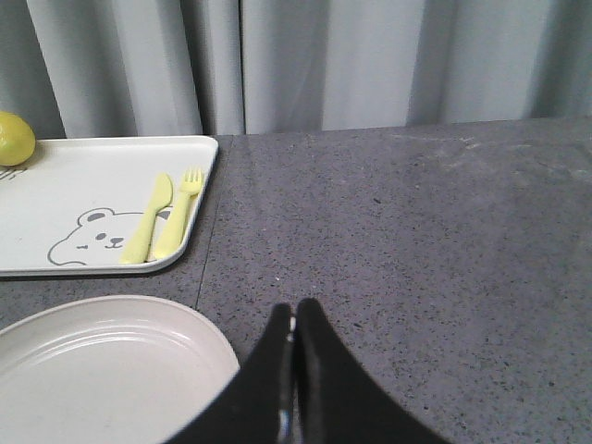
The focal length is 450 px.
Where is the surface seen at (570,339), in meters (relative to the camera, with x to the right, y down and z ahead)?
(0.194, 0.090, 0.322)

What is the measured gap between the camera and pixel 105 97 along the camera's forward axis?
2.118 ft

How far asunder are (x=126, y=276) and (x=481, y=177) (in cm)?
39.0

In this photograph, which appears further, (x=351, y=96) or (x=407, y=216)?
(x=351, y=96)

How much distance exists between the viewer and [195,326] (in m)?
0.316

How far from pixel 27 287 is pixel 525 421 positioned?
1.265 feet

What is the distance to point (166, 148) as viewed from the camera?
602mm

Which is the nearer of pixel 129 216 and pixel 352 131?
pixel 129 216

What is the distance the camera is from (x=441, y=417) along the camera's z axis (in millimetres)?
276

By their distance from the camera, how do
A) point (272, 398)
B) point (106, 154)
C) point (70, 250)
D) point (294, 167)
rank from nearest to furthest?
point (272, 398) → point (70, 250) → point (294, 167) → point (106, 154)

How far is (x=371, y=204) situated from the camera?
1.570 ft

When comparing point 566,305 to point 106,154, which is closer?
point 566,305

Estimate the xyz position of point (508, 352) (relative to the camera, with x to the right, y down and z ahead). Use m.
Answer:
(0.147, 0.097, 0.314)

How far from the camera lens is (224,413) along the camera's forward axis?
6.8cm

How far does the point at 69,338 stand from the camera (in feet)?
1.073

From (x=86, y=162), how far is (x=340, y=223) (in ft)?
1.109

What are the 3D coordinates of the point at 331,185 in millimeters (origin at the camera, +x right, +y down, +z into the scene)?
(44, -29, 515)

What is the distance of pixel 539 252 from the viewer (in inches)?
15.86

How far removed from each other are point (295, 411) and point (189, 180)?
17.60 inches

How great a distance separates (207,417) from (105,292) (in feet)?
1.135

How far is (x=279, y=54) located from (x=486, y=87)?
293 mm

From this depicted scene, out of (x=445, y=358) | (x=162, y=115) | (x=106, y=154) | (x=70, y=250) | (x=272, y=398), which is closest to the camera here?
(x=272, y=398)

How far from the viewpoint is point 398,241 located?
1.388 feet
